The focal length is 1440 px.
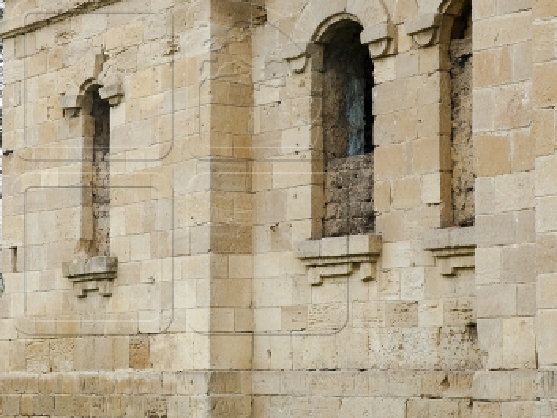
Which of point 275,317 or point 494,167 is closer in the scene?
point 494,167

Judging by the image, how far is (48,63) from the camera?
16240mm

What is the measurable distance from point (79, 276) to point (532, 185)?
6.38 meters

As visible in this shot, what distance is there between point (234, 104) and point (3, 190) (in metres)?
4.16

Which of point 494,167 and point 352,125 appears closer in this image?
point 494,167

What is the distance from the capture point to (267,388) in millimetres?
13445

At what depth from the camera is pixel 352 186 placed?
13084mm

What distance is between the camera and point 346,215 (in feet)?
43.0

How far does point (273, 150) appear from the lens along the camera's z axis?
44.7 ft

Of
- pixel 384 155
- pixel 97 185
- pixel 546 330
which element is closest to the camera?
pixel 546 330

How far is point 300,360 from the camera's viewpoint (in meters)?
13.2

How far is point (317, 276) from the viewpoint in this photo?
42.8ft

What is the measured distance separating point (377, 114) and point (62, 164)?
15.2ft

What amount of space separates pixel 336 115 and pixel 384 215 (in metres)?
1.34

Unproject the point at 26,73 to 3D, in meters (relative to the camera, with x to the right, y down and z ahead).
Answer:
(-2.93, -1.58, 16.58)

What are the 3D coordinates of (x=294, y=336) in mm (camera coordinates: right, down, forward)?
(142, 1169, 13268)

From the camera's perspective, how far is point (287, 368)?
43.7 ft

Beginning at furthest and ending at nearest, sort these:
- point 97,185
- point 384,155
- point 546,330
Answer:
point 97,185 > point 384,155 > point 546,330

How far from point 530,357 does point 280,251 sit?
3.73 metres

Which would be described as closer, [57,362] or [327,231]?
[327,231]

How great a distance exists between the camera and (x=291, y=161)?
13.4 metres

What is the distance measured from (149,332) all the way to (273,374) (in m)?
1.54

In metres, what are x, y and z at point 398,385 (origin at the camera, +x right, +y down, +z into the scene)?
(1.00, 1.47, 12.15)
